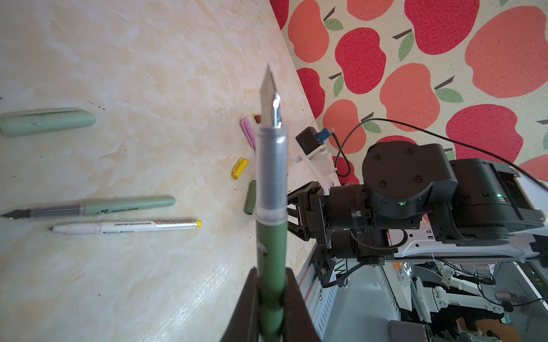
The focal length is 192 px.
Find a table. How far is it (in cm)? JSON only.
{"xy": [118, 59], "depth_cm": 23.3}
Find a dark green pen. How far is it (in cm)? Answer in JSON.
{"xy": [271, 237], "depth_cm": 6.6}
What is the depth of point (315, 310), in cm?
38.5
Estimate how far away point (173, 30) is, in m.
0.31
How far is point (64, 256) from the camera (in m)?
0.16
